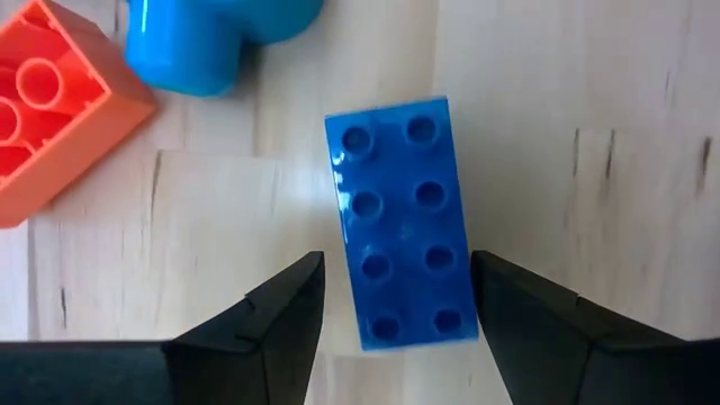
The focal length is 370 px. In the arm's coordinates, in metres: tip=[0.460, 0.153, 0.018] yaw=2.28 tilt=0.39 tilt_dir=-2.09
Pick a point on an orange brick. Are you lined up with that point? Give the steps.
Orange brick: pixel (51, 107)
Going straight down, the gripper lands at: (397, 269)
Error right in the image ≈ -0.091 m
Error up in the image ≈ 0.045 m
Image right, in the arm's axes = (cos(yaw), sin(yaw)) = (cos(2.28), sin(2.28)) = (-0.651, 0.759)
Image up, in the arm's axes = (-sin(yaw), cos(yaw)) = (-0.759, -0.651)
Move = error right × image right + error up × image up = -0.091 × (-0.651, 0.759) + 0.045 × (-0.759, -0.651) = (0.025, -0.098) m
New position = tip + move = (0.460, 0.153) + (0.025, -0.098) = (0.485, 0.055) m
Length of the move = √(0.025² + (-0.098)²) = 0.101 m
Lined up (within 0.02 m)? 0.101 ≥ 0.02, so no
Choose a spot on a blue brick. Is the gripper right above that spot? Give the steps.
Blue brick: pixel (402, 219)
Going straight down, the gripper lands at: (397, 269)
Error right in the image ≈ 0.002 m
Error up in the image ≈ 0.015 m
Image right, in the arm's axes = (cos(yaw), sin(yaw)) = (cos(2.28), sin(2.28)) = (-0.651, 0.759)
Image up, in the arm's axes = (-sin(yaw), cos(yaw)) = (-0.759, -0.651)
Move = error right × image right + error up × image up = 0.002 × (-0.651, 0.759) + 0.015 × (-0.759, -0.651) = (-0.013, -0.008) m
New position = tip + move = (0.460, 0.153) + (-0.013, -0.008) = (0.447, 0.145) m
Length of the move = √((-0.013)² + (-0.008)²) = 0.015 m
Lined up (within 0.02 m)? 0.015 < 0.02, so yes
